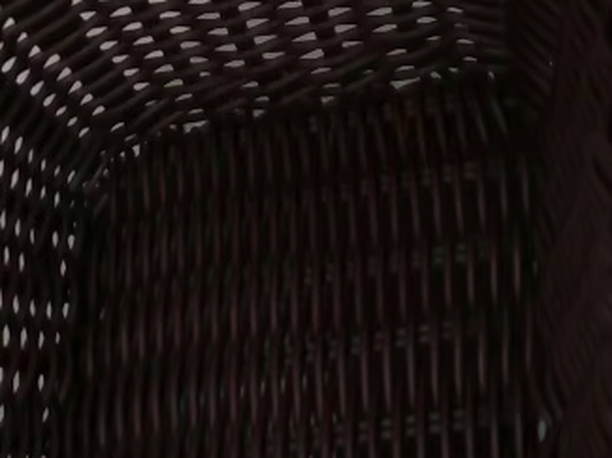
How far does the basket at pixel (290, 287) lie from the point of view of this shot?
approximately 34.9 cm
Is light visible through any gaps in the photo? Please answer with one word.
Yes
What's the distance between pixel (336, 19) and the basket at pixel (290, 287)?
approximately 8.2 cm
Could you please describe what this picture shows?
The picture shows a dim, close-up view of the inside of a dark brown woven wicker basket, with light coming through gaps in its sides.
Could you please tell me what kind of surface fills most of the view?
Most of the view is filled by a dark, woven surface.
